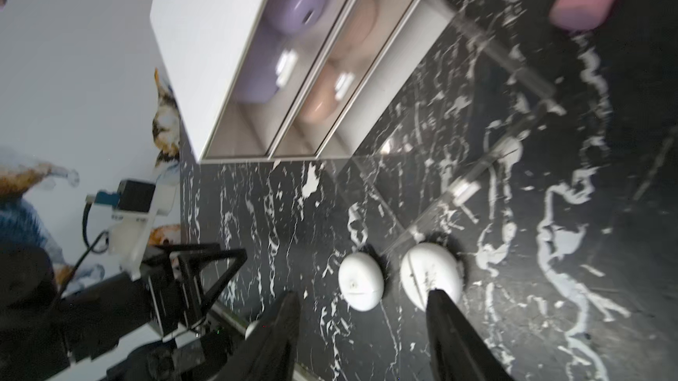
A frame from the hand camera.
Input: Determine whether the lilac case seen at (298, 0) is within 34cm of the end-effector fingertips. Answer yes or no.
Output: yes
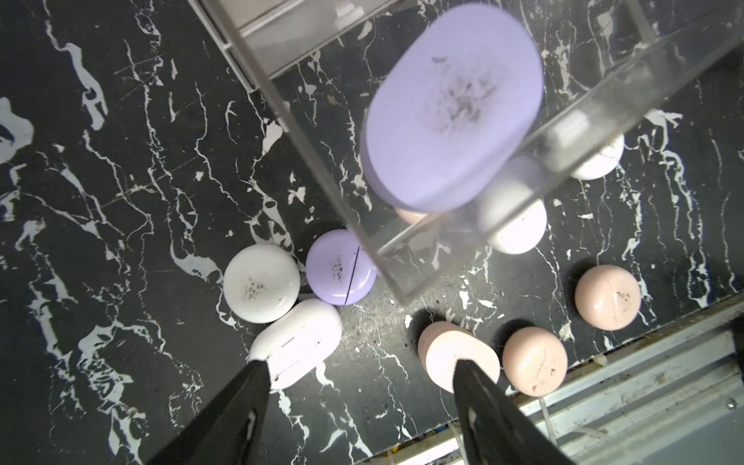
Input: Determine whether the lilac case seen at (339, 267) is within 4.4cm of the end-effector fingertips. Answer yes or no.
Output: no
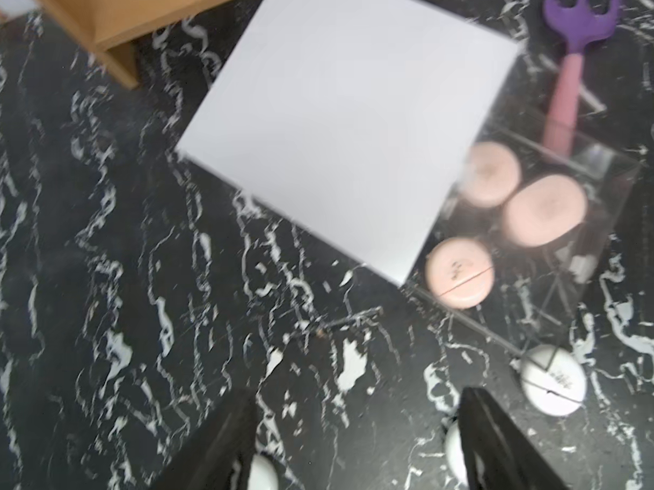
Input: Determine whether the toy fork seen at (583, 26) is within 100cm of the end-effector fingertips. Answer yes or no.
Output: yes
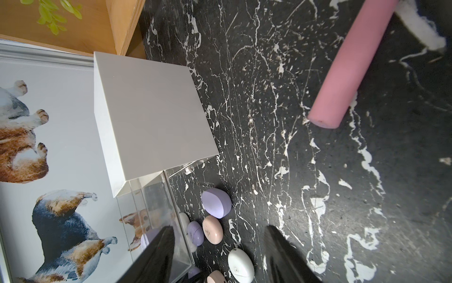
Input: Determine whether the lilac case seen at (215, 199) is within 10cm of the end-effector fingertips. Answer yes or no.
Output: no
